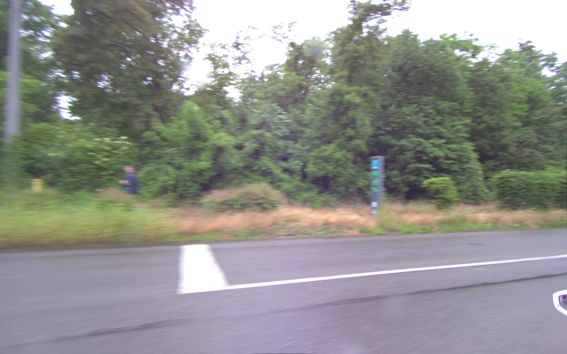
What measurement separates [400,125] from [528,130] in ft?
32.9

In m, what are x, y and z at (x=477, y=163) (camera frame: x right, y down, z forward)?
(13.79, -1.10, 20.94)

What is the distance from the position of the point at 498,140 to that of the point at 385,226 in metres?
18.0

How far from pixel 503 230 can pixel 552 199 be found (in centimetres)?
707

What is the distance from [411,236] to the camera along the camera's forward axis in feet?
30.5

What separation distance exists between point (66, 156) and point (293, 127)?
465 inches

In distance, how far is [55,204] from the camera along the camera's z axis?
7.10 meters

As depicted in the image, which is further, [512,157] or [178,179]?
[512,157]

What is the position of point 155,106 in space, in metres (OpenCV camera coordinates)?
(-7.97, -4.28, 17.76)

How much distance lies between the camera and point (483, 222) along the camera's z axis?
10372mm

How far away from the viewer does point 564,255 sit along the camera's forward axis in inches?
232

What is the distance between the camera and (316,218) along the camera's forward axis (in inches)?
333

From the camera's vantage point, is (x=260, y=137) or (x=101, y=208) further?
(x=260, y=137)

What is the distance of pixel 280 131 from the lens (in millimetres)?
17407

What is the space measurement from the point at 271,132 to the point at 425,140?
8.65 meters

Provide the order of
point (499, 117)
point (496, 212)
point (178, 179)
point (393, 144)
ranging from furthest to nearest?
point (499, 117)
point (393, 144)
point (178, 179)
point (496, 212)

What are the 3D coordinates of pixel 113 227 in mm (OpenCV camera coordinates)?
(-3781, 1021, 6398)

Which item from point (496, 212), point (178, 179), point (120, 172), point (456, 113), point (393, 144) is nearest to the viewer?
point (496, 212)

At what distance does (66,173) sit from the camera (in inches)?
537

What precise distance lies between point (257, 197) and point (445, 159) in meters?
13.3

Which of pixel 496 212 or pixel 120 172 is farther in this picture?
pixel 120 172

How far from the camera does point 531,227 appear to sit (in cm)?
1015

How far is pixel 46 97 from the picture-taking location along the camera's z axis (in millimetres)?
34032
